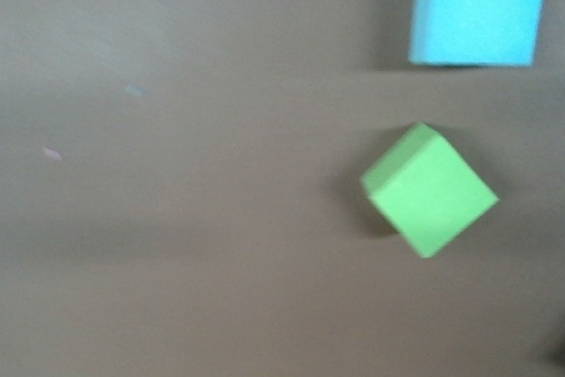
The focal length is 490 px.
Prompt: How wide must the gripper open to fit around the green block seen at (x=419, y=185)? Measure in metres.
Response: 0.060 metres

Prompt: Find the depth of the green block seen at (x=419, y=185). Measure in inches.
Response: 12.4 inches

